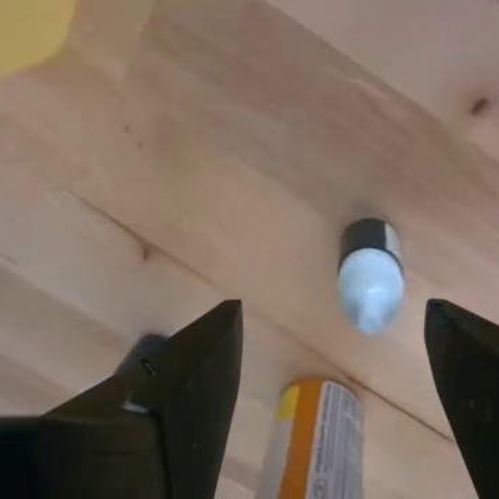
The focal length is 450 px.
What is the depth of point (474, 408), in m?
0.084
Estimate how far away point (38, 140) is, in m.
0.151
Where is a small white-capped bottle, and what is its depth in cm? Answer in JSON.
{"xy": [369, 275], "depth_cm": 11.5}
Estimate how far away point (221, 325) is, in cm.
8.9
